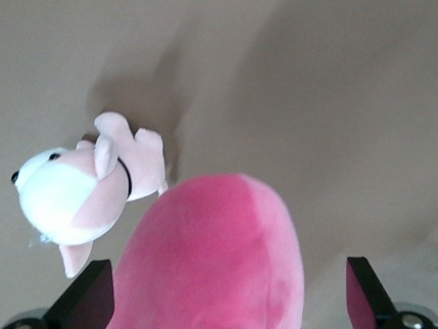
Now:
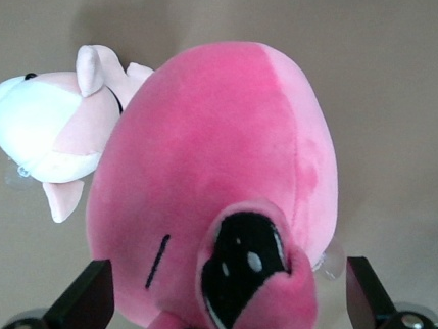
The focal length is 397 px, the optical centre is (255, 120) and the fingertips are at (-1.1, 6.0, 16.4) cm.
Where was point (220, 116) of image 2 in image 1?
[212, 264]
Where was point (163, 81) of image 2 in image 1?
[170, 218]
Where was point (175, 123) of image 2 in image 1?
[177, 264]
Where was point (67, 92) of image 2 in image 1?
[85, 175]
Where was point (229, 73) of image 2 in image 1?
[221, 222]
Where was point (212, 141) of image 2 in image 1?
[205, 286]
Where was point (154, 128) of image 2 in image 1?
[161, 265]
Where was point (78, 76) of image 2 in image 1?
[95, 163]
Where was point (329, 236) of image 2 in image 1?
out of view
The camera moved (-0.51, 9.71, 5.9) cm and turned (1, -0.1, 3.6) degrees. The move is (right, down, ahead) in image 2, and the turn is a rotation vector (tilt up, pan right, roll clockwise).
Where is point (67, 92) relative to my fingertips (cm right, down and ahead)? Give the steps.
Same point in image 1: (85, 175)
Lens distortion: small
Without the rotation = (85, 175) rotated by (-1, 0.1, -3.6) degrees = (89, 193)
Disparity in y = 193 - 92 = 101 px
Pixels from centre = 193 - 120 = 73 px
Depth = (focal length * move down - pixels from centre * move ahead) / disparity = (397 * 9.71 - 73 * 5.9) / 101 = (3854.87 - 430.7) / 101 = 3424.17 / 101 = 33.9 cm
Right of the camera = (x - centre x) * depth / focal length = (67 - 255) * 33.9 / 397 = -16.1 cm
Down from the camera = (y - centre y) * depth / focal length = (92 - 120) * 33.9 / 397 = -2.4 cm
Offset = (right, down, depth) - fingertips = (-16.1, -2.4, 33.9) - (-1.1, 6.0, 16.4) = (-15.0, -8.4, 17.5) cm
Between the fingers? no
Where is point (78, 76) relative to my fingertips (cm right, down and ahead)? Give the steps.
Same point in image 1: (95, 163)
Lens distortion: small
Without the rotation = (95, 163) rotated by (-1, 0.1, -3.6) degrees = (99, 180)
Disparity in y = 180 - 76 = 104 px
Pixels from centre = 180 - 120 = 60 px
Depth = (focal length * move down - pixels from centre * move ahead) / disparity = (397 * 9.71 - 60 * 5.9) / 104 = (3854.87 - 354) / 104 = 3500.87 / 104 = 33.7 cm
Right of the camera: about -15.2 cm
Down from the camera: about -3.8 cm
Offset = (right, down, depth) - fingertips = (-15.2, -3.8, 33.7) - (-1.1, 6.0, 16.4) = (-14.1, -9.8, 17.3) cm
Between the fingers? no
